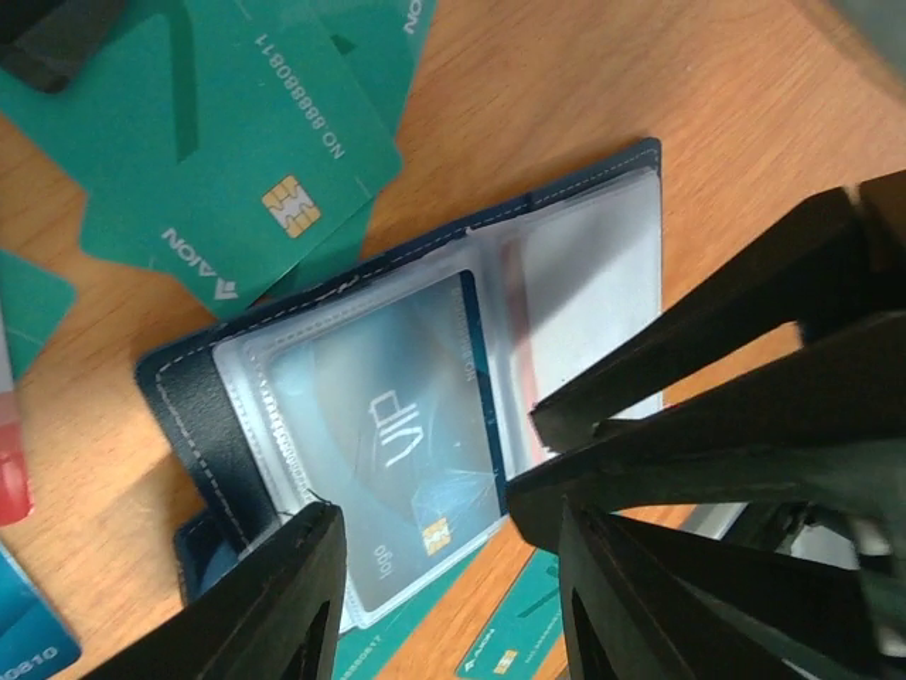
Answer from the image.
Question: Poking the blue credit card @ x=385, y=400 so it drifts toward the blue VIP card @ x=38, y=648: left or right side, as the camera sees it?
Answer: right

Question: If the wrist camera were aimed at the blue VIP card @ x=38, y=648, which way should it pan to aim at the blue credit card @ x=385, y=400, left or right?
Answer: right

